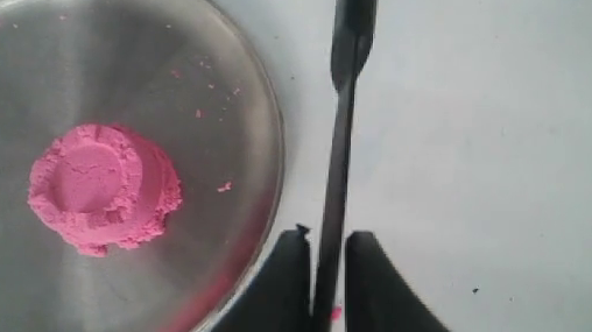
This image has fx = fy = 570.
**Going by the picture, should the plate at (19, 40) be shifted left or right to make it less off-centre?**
right

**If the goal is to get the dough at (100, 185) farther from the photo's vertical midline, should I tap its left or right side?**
right

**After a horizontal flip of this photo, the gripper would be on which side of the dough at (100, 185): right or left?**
left

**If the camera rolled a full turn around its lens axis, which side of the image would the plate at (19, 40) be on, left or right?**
left

